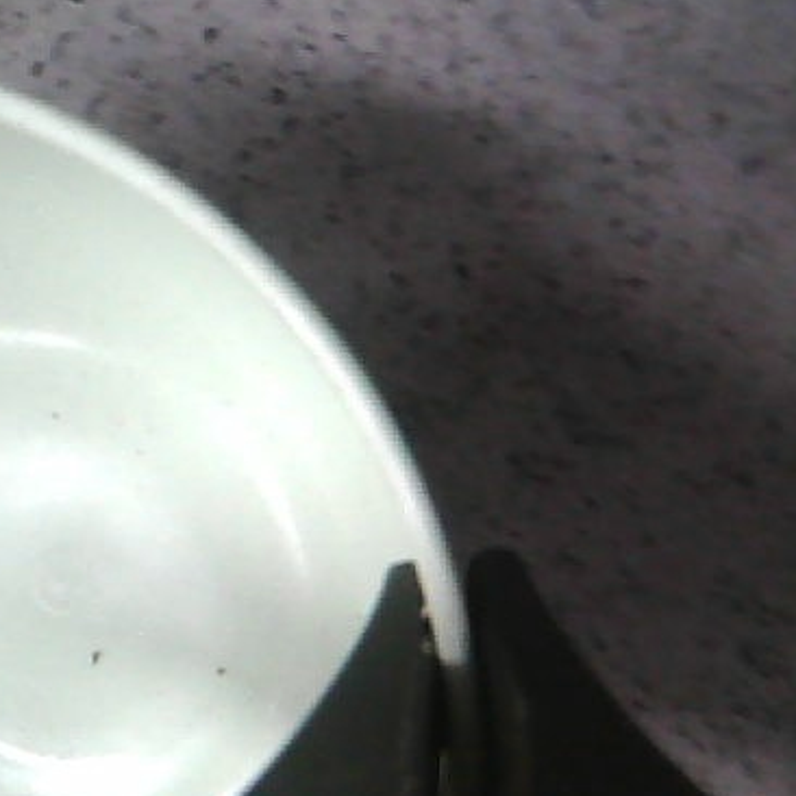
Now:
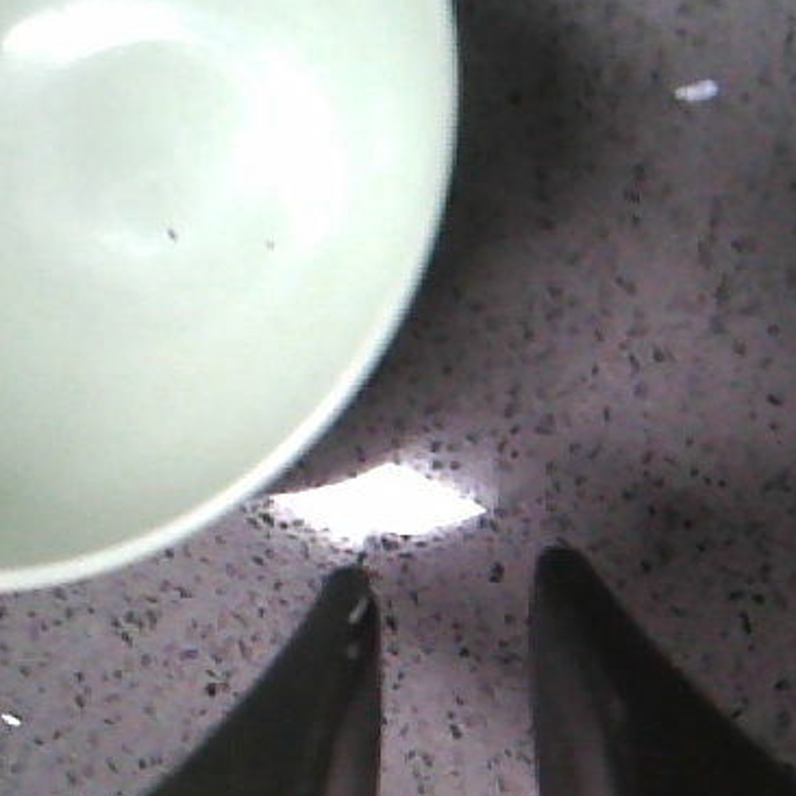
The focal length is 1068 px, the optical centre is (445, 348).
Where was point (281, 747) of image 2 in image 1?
on the gripper
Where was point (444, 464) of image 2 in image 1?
hidden
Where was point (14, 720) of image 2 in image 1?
out of view
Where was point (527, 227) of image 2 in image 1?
hidden
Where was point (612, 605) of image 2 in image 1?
on the gripper
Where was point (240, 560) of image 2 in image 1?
out of view
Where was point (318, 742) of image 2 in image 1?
on the gripper
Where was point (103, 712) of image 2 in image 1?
out of view
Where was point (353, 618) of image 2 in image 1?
on the gripper
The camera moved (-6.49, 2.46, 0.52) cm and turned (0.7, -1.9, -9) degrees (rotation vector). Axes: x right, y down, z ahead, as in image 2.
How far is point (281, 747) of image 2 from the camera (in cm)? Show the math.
Match in image 1: it moves with the camera, so can't triangulate
Estimated depth ≈ 7.8 cm
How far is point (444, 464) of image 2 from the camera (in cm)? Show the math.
Match in image 1: hidden, so can't triangulate
Estimated depth ≈ 19.2 cm
